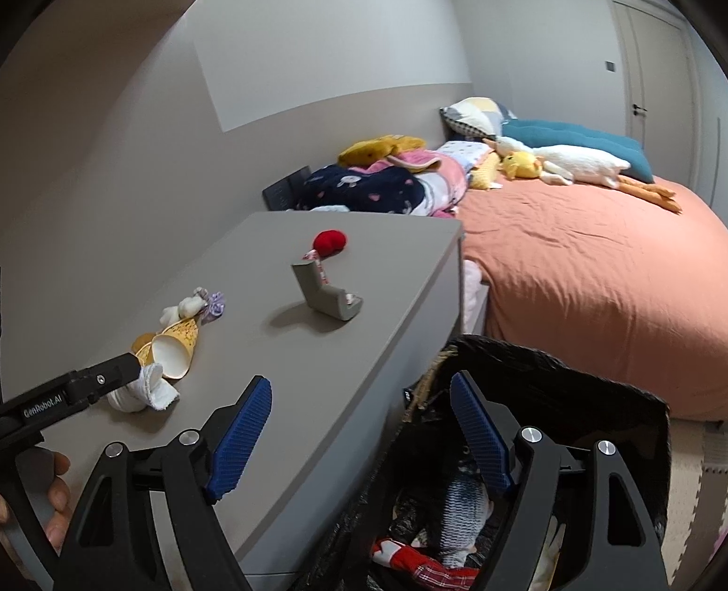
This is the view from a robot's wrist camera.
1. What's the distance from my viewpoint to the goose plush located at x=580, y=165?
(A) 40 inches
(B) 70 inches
A
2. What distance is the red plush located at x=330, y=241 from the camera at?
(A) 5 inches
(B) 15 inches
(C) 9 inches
B
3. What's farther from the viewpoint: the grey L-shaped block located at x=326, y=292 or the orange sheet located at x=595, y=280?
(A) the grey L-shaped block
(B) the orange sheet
B
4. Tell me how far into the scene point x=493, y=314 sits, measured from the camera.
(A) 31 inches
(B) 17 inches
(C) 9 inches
A
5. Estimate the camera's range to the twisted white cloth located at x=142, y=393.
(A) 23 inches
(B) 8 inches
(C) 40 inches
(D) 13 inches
B
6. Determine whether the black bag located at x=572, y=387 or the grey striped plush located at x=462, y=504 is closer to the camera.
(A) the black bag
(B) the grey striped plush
A
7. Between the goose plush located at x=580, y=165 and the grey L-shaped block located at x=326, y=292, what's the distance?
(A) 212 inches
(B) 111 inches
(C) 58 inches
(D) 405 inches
C
